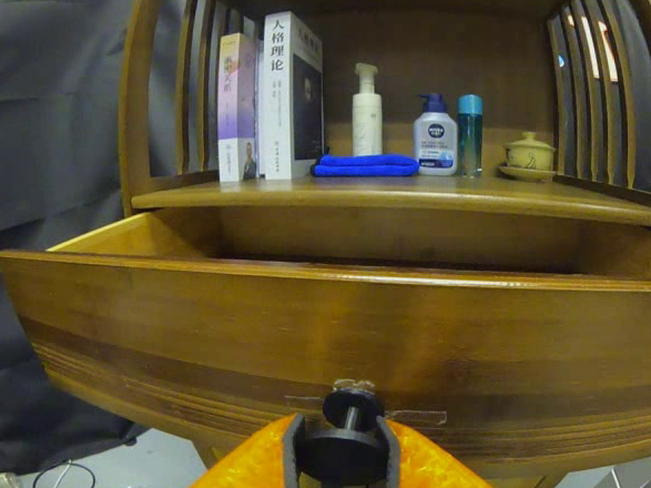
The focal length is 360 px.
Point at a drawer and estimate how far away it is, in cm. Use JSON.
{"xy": [559, 338], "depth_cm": 13.1}
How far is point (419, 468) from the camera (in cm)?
10.0
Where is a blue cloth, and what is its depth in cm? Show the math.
Pixel: (372, 164)
Opposite edges: (314, 166), (418, 164)
Size in pixels = √((418 − 314)² + (166 − 164)²) = 104 px
Actual size ≈ 13.3 cm
Depth = focal length × actual size ÷ size in pixels = 360 × 13.3 ÷ 104 = 46.0 cm
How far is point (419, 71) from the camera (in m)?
0.52
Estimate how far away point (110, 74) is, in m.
0.65
